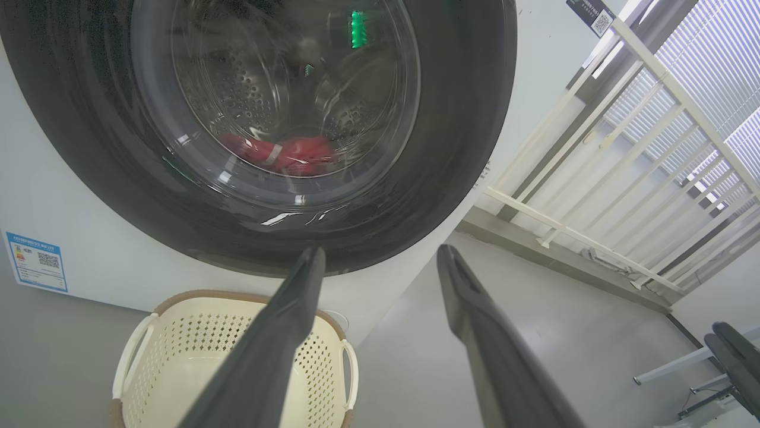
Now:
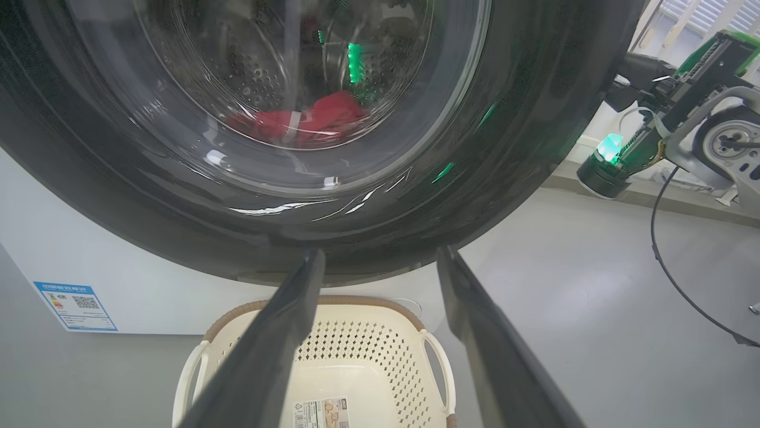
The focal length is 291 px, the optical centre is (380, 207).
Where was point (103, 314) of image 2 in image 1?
[60, 274]
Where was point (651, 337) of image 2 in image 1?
hidden
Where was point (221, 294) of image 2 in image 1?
[179, 273]
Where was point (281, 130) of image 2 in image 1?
[263, 155]
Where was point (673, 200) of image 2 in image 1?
[593, 275]
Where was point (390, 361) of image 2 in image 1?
[313, 364]
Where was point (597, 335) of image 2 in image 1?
hidden
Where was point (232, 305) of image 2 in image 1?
[183, 289]
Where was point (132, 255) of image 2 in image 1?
[110, 228]
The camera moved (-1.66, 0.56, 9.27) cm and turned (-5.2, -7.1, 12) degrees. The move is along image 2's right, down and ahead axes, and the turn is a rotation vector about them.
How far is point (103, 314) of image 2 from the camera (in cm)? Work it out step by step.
Same point in image 1: (60, 274)
Lens distortion: too large to triangulate
Depth by eye ≈ 37.6 cm
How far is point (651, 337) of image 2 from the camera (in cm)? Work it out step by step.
Same point in image 1: hidden, so can't triangulate
Depth by eye ≈ 70.1 cm
